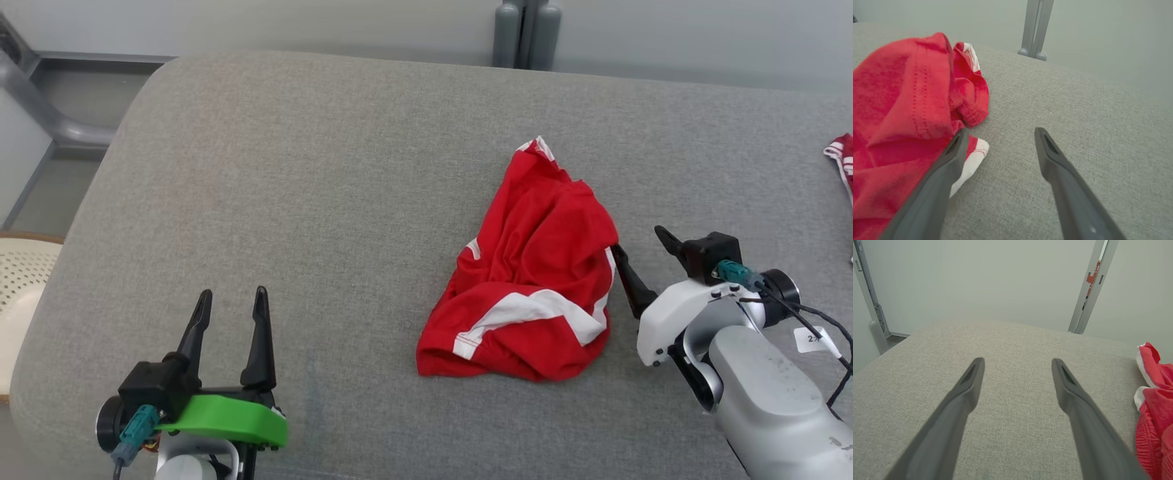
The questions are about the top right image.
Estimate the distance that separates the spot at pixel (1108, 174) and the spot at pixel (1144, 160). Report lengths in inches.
around 1.9 in
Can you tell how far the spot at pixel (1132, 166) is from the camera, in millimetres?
around 169 mm
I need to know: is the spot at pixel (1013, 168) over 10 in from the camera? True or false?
false
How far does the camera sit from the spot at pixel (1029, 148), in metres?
around 0.165 m
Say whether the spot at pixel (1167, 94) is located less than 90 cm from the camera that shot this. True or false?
true
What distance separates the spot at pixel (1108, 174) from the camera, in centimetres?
around 15.9 cm
